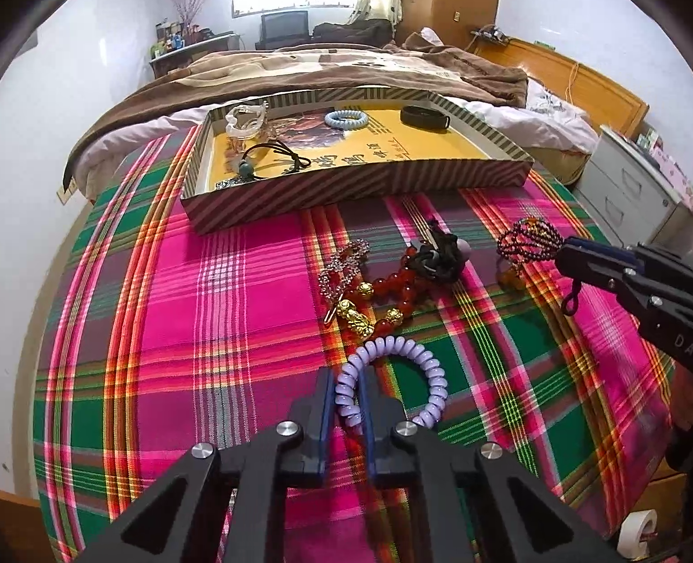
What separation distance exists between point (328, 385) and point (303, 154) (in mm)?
223

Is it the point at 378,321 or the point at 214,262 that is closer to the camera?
the point at 378,321

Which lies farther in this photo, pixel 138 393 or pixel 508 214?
pixel 508 214

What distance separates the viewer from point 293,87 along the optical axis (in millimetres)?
576

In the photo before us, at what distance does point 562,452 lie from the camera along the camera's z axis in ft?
0.318

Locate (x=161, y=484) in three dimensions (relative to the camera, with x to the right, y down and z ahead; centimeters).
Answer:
(-4.8, 5.1, 4.5)

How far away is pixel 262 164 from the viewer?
0.237 m

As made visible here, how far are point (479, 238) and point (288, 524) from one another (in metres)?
0.215

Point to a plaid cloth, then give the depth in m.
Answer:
(215, 302), 0.151 m

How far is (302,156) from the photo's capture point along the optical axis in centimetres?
24.4

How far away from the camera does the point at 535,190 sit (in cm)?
25.0

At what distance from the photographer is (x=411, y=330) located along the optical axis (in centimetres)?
14.4

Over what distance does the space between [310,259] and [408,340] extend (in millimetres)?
79

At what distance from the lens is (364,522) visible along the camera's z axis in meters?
0.085

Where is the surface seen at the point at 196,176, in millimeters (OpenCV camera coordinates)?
(-128, -92, 202)

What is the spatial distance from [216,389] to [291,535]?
0.080m

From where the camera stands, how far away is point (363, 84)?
0.615 m

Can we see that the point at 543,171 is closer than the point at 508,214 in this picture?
No
